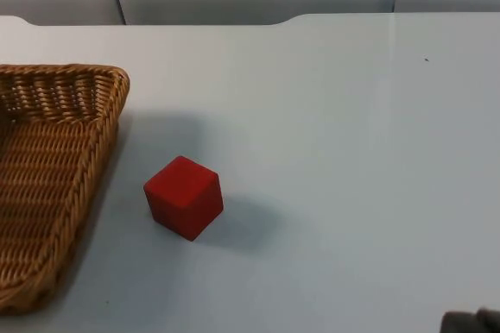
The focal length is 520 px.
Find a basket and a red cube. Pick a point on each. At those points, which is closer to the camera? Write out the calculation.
Basket: at (60, 109), depth ≈ 60.5 cm
Red cube: at (183, 193), depth ≈ 46.6 cm
Comparison: 46.6 < 60.5
Answer: red cube
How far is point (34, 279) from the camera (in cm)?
41.3
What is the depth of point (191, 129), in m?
0.60
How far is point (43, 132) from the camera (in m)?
0.60
